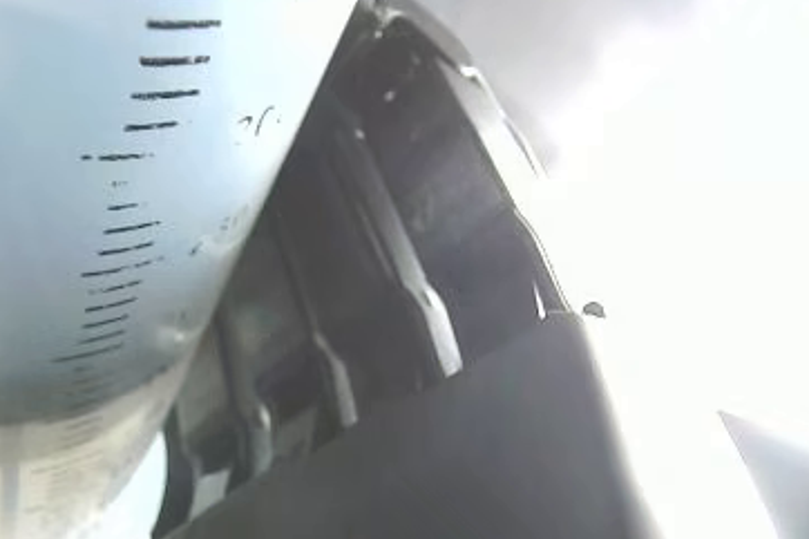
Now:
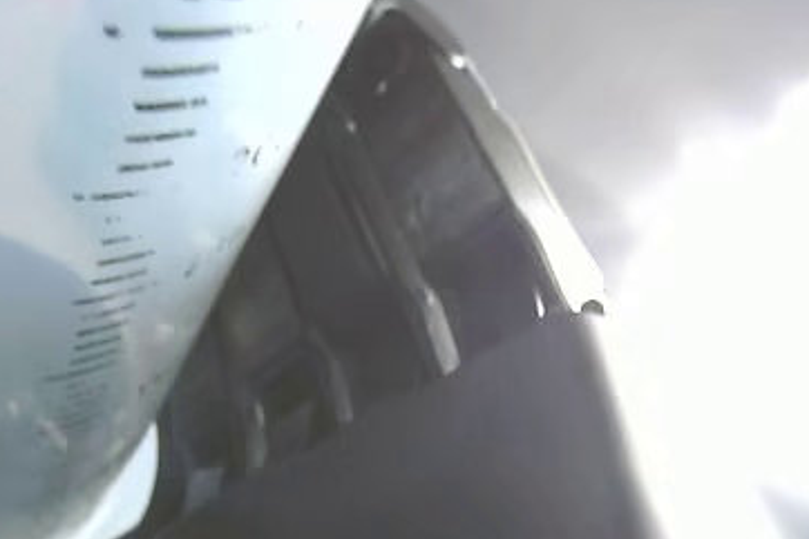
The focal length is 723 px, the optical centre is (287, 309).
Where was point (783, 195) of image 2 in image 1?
[714, 124]
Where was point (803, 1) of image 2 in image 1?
out of view
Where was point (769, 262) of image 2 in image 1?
[700, 194]
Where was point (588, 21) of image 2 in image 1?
out of view
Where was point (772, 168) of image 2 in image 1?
[703, 96]
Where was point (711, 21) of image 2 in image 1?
out of view
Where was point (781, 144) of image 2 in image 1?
[712, 70]
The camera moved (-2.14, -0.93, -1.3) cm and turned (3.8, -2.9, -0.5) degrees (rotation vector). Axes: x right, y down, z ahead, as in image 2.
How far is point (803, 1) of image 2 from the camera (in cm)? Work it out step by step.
In image 1: out of view, so can't triangulate
Depth ≈ 33.3 cm
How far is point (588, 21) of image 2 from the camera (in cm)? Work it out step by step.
In image 1: out of view, so can't triangulate
Depth ≈ 36.1 cm
